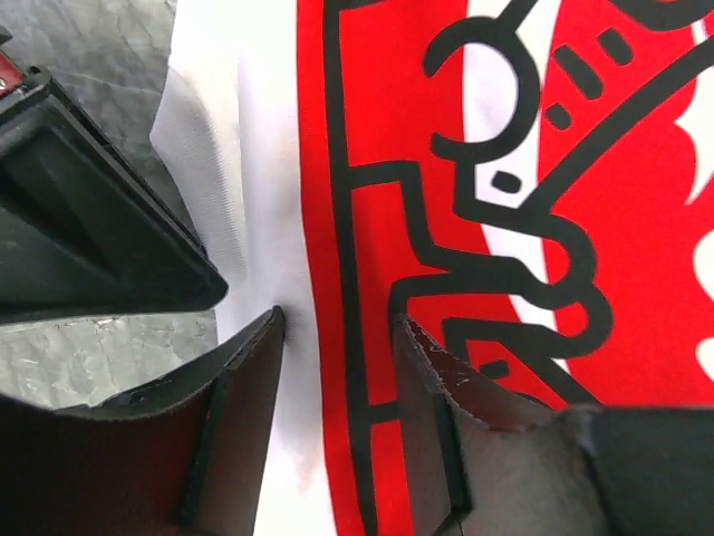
Q: More than 30 centimetres between the camera and pixel (324, 225)? (Y/N)
A: N.
Q: Need the closer of pixel (195, 503) and pixel (363, 242) to the camera.
A: pixel (195, 503)
Q: depth check: pixel (317, 256) vs pixel (73, 309), which is farther
A: pixel (317, 256)
Q: How far away does pixel (652, 364) sit from the point where this was shot in centimetres? Leave out the unit.
A: 13.0
Q: Need depth of pixel (625, 189) from the camera. (in centimetres) Leave out the unit.
A: 13.1
